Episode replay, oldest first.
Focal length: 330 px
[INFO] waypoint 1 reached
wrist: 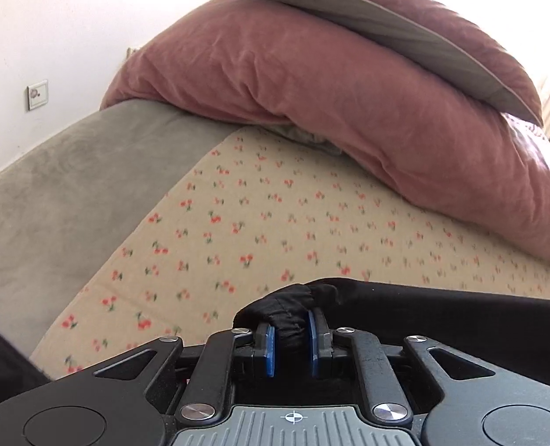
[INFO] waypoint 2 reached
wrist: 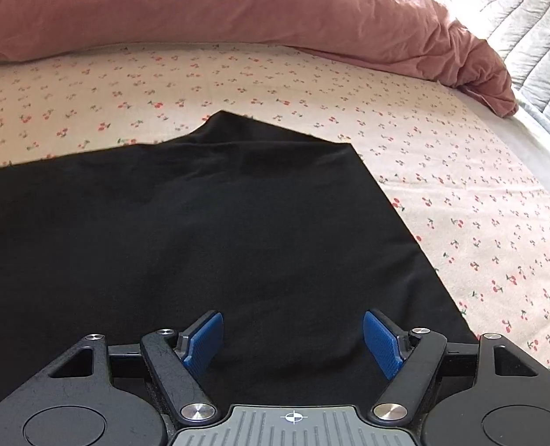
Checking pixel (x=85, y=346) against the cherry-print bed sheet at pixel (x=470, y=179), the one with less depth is pixel (x=85, y=346).
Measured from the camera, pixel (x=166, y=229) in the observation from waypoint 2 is 20.1 centimeters away.
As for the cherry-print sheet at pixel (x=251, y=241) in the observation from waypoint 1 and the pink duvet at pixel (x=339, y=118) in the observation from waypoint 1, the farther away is the pink duvet.
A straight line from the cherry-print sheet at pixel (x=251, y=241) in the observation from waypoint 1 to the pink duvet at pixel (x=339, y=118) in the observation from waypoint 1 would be 21.8 centimeters long.
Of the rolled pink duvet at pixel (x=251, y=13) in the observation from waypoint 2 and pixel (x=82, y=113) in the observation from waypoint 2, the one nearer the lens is pixel (x=82, y=113) in the observation from waypoint 2.
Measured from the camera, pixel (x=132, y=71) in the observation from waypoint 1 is 49.8 centimeters away.
